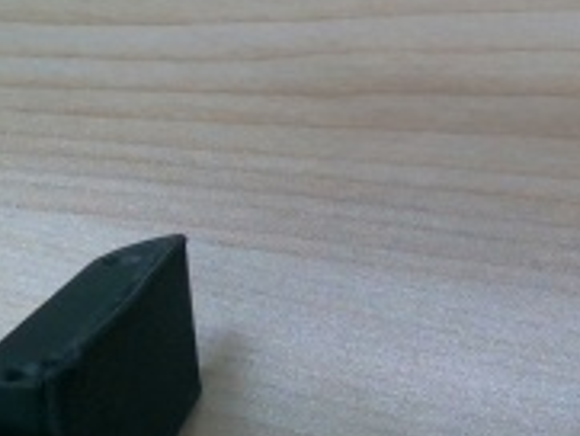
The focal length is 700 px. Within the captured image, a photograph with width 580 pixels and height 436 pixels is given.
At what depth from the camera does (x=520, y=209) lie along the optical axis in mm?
112

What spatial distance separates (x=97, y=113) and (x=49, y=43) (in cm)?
2.1

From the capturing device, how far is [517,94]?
123mm

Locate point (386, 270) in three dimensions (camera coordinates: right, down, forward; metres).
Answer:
(0.016, 0.008, 0.110)

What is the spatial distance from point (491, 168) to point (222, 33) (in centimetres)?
5.9

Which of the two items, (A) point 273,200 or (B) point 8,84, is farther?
(B) point 8,84

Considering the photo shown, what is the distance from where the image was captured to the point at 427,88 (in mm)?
127

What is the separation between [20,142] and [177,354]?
6.5 cm

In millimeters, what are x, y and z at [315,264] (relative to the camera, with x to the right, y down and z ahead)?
(4, 7, 113)

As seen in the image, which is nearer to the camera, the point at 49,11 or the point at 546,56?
the point at 546,56

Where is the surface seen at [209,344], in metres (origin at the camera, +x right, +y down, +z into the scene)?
(-0.012, 0.019, 0.109)

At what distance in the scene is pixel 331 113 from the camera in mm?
127

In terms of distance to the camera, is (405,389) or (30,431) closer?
(30,431)

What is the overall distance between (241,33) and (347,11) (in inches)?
0.83

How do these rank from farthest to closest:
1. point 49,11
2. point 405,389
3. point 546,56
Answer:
1. point 49,11
2. point 546,56
3. point 405,389

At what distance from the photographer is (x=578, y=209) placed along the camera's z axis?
0.110 meters

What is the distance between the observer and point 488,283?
106mm

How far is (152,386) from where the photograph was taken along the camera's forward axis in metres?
0.079

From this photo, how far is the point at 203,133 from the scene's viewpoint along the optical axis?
12.9cm

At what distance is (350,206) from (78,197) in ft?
0.152

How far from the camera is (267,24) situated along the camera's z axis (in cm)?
14.0

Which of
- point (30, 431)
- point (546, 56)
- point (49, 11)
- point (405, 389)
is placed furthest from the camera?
point (49, 11)

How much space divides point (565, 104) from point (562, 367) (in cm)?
4.9
